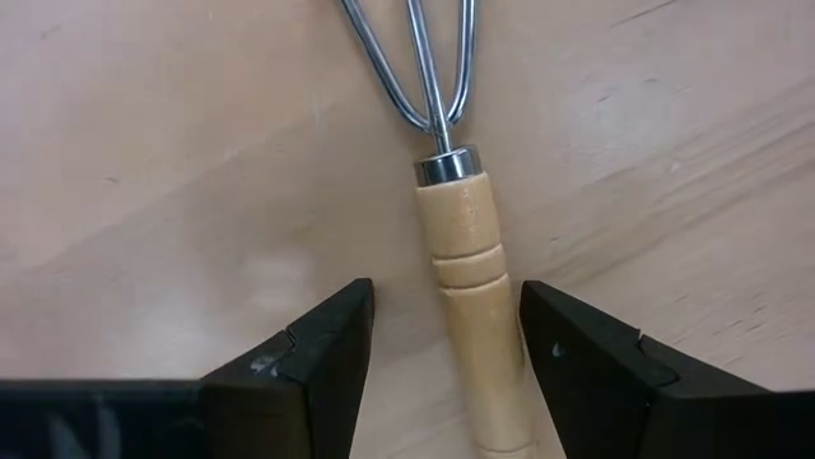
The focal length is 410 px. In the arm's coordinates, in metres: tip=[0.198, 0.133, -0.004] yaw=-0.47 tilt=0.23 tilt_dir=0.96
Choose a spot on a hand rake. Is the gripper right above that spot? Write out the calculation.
Hand rake: at (461, 242)
Going straight down, the gripper lands at: (448, 304)
Offset right in the image ~ 0.002 m
Offset up in the image ~ 0.019 m
Image right, in the arm's axes = (cos(yaw), sin(yaw)) = (cos(-0.47), sin(-0.47)) = (0.892, -0.453)
Image up, in the arm's axes = (-sin(yaw), cos(yaw)) = (0.453, 0.892)
Move = offset right * image right + offset up * image up = 0.002 * (0.892, -0.453) + 0.019 * (0.453, 0.892) = (0.010, 0.016) m
Target = tip + move = (0.198, 0.133) + (0.010, 0.016) = (0.208, 0.149) m
Distance to move = sqrt(0.010**2 + 0.016**2) = 0.019 m
Lined up (within 0.02 m)? 0.019 < 0.02, so yes
